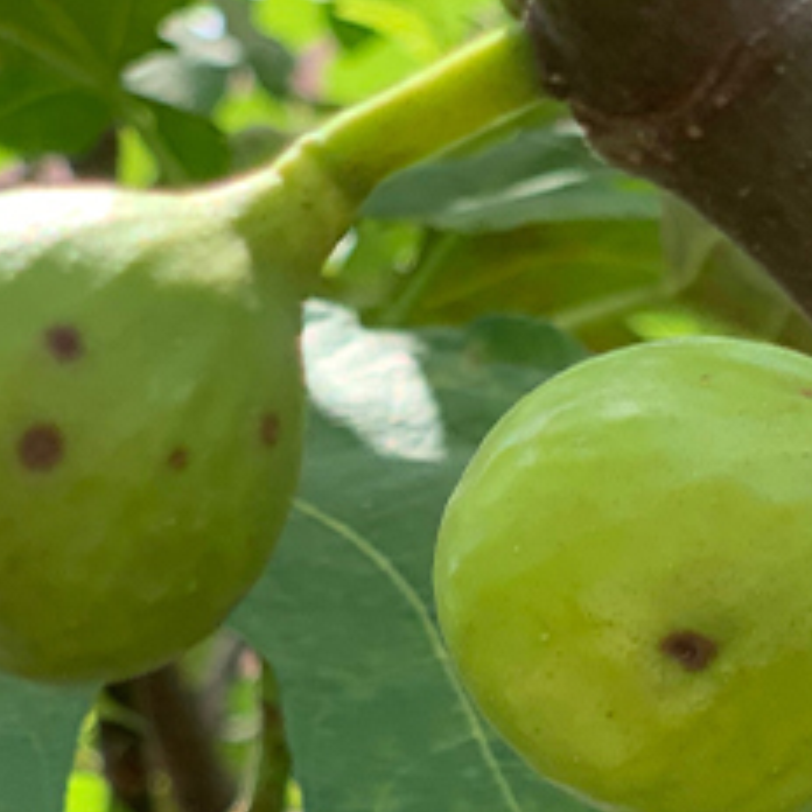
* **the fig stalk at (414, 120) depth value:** 341 millimetres
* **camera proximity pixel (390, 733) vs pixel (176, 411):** pixel (176, 411)
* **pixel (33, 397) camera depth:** 325 millimetres
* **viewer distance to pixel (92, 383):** 327 millimetres
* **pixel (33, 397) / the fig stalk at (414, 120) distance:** 39 millimetres
